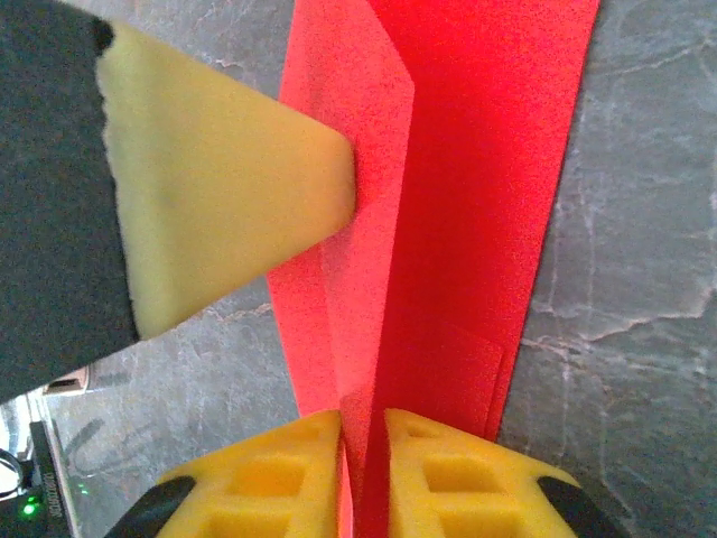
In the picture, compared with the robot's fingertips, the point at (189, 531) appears lower.
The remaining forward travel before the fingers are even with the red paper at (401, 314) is 0.007 m.
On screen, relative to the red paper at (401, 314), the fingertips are lower.
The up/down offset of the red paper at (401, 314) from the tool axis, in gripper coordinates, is 0.025 m up.
